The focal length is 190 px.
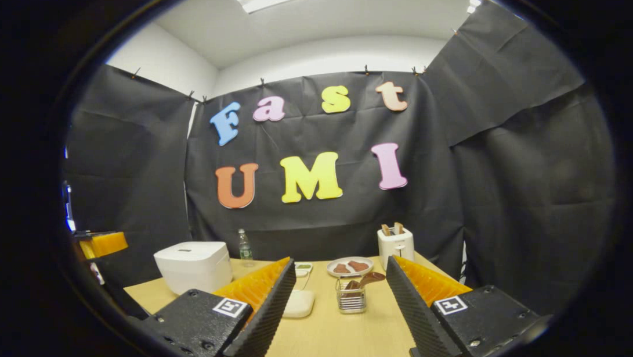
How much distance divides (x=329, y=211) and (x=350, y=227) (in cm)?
16.1

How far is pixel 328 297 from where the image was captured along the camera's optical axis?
0.47 metres

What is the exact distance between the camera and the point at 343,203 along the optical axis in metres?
1.03

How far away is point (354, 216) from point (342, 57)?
1.95 metres

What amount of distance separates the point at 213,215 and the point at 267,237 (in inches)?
15.77

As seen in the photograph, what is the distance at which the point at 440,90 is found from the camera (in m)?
0.96

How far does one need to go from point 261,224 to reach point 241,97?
1.08m

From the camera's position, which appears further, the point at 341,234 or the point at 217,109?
the point at 217,109

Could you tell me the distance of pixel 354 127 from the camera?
1148 millimetres

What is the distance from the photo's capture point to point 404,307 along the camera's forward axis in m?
0.09

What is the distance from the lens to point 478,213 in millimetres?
712

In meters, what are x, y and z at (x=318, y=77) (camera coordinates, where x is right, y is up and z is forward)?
(-0.013, 0.920, 1.282)

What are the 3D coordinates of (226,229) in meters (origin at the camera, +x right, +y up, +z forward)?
(-0.582, -0.352, 1.041)

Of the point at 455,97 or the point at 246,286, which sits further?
the point at 455,97

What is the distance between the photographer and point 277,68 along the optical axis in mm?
1836

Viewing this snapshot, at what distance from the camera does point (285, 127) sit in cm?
118.9

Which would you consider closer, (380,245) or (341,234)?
(380,245)

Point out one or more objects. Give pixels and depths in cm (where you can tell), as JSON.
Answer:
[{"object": "wooden spoon", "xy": [365, 279], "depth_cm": 37.0}, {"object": "wire chopstick holder", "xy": [351, 299]}, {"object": "toaster", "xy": [394, 243], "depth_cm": 59.0}]
